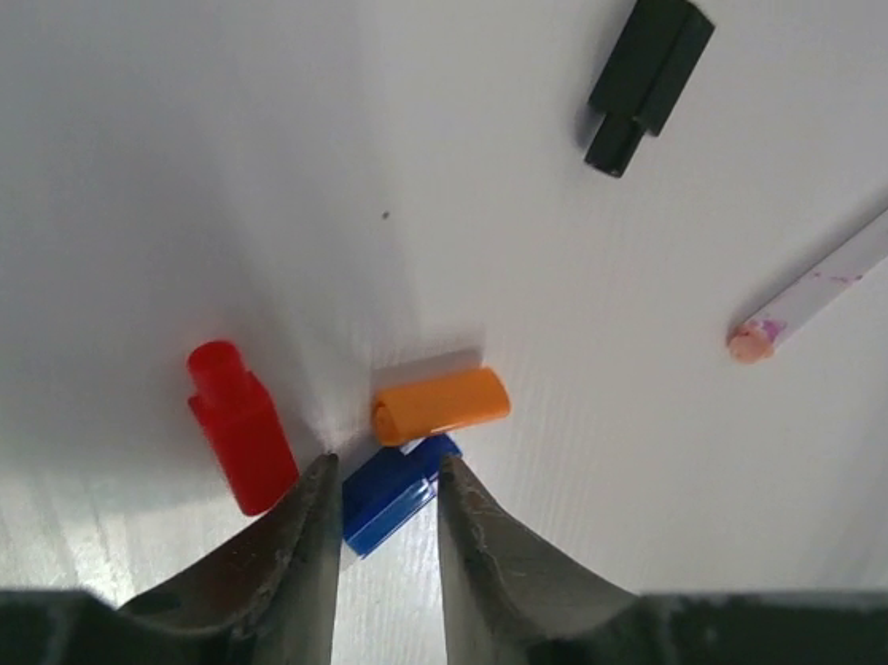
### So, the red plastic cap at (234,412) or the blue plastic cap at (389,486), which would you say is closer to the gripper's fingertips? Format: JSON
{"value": "blue plastic cap"}

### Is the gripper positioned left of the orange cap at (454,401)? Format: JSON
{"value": true}

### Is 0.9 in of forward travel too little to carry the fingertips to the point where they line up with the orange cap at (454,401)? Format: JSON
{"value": false}

